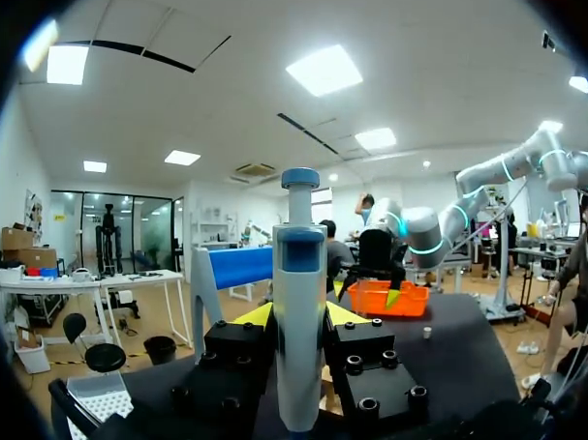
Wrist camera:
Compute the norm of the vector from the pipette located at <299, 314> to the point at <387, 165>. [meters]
Approx. 4.78 m.
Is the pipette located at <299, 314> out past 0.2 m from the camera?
No.
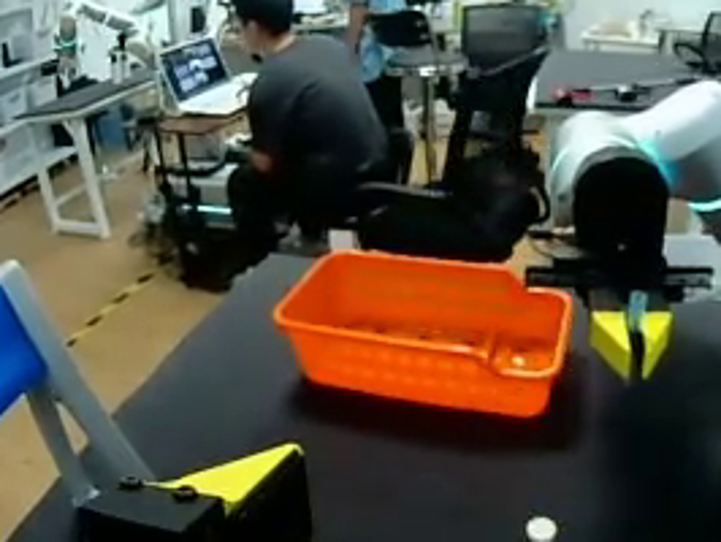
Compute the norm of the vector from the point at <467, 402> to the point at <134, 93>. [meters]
Approx. 2.96 m.
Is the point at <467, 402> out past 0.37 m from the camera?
Yes.
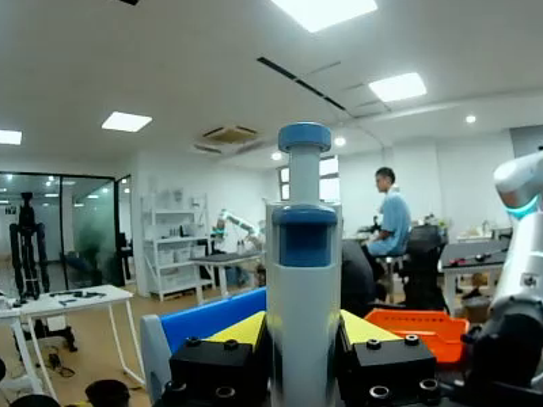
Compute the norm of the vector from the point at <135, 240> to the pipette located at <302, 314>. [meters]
Approx. 5.26 m.
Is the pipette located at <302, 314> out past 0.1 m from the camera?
No.
